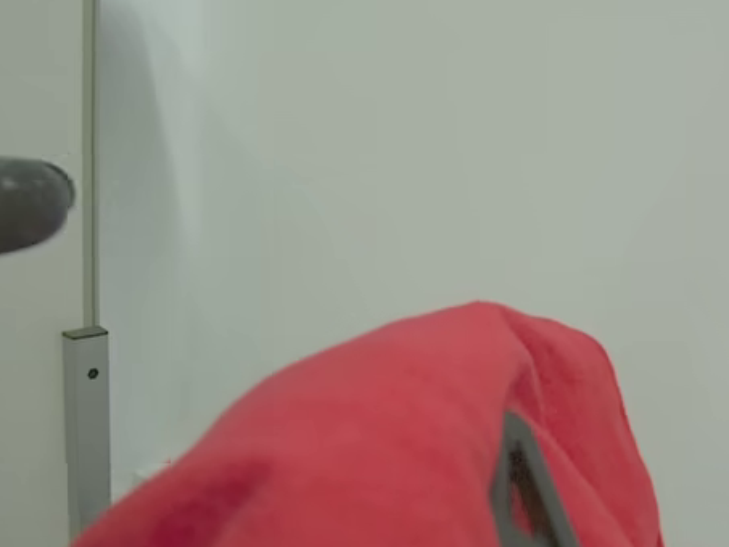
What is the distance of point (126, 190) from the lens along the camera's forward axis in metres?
0.982

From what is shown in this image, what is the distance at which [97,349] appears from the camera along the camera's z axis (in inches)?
33.68

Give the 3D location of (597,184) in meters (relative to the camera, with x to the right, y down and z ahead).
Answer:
(0.194, -0.076, 0.654)

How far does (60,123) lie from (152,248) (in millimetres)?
377

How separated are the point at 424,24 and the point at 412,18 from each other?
0.57 inches

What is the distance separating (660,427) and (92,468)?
0.573 m

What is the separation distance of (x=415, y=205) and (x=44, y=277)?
350 millimetres

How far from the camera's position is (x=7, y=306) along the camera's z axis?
657 mm

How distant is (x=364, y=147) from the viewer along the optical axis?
32.77 inches

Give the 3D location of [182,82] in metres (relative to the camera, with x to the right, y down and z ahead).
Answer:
(-0.198, -0.208, 0.946)

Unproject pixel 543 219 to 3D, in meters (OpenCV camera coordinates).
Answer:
(0.157, -0.048, 0.694)

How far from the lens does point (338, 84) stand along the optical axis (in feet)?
2.778

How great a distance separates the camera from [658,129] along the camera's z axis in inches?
24.11

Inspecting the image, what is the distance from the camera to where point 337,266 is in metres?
0.880

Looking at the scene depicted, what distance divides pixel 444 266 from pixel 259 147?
0.286m

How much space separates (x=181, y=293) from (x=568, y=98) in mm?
480

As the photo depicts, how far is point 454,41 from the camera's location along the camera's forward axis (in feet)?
2.429

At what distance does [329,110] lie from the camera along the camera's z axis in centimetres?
86.2
